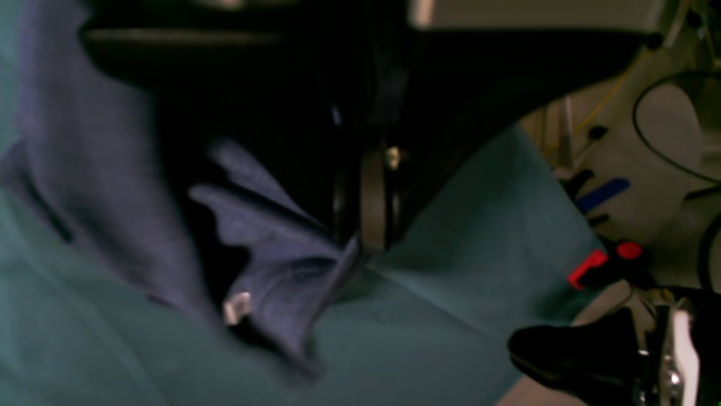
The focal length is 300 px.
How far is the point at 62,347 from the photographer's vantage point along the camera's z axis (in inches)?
8.46

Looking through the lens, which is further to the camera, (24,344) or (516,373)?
(516,373)

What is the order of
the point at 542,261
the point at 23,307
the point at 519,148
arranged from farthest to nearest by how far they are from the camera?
the point at 542,261, the point at 519,148, the point at 23,307

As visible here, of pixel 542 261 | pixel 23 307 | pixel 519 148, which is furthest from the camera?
pixel 542 261

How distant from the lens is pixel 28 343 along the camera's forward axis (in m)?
0.205

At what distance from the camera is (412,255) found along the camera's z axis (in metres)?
0.303

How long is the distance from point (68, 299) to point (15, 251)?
0.045 metres

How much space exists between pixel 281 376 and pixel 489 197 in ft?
0.907

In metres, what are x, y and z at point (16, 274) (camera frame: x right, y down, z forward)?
(-0.221, 0.046, 0.186)

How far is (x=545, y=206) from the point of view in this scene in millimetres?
346

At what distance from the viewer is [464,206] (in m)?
0.303

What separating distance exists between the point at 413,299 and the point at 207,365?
20.3 centimetres

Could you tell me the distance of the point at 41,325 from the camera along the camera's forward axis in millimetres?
204

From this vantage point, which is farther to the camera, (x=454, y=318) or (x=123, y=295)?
(x=454, y=318)

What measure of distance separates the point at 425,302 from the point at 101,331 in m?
0.287

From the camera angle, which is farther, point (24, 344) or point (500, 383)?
point (500, 383)

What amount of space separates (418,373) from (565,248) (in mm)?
246

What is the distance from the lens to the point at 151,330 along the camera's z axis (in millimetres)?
234

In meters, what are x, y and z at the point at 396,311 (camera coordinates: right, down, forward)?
(0.039, 0.118, 0.325)

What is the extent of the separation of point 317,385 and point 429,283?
0.531 ft

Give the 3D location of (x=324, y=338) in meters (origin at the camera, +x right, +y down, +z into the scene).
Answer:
(-0.036, 0.135, 0.300)

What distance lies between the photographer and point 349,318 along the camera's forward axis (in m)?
0.303

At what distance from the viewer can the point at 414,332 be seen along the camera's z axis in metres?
0.347
